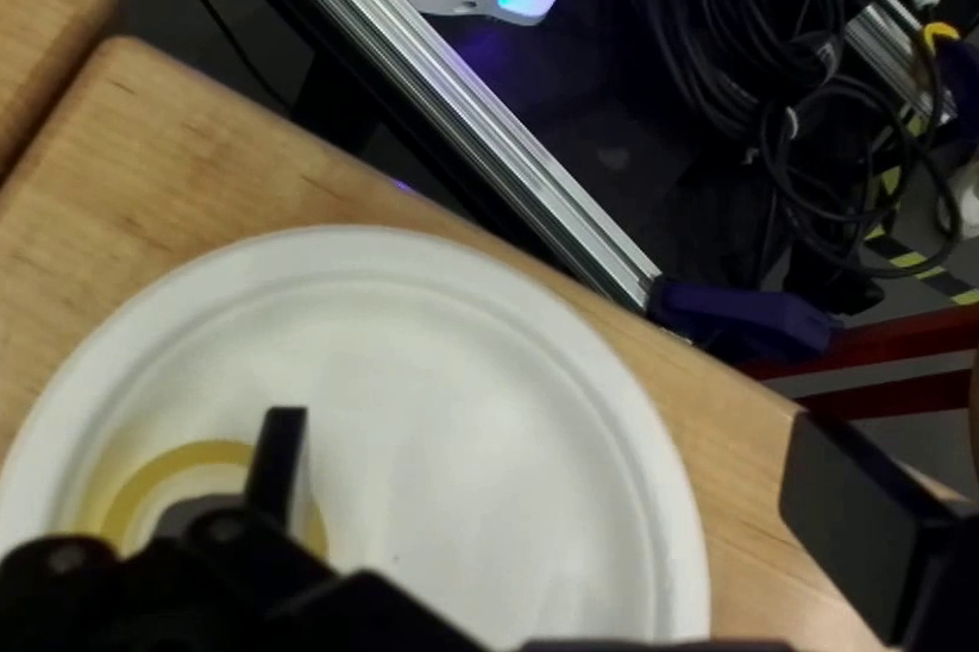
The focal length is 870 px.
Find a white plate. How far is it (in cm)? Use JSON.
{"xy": [500, 481], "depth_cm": 20.4}
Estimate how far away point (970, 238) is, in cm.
174.3
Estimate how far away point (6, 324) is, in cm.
19.5
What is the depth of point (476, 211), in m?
0.490
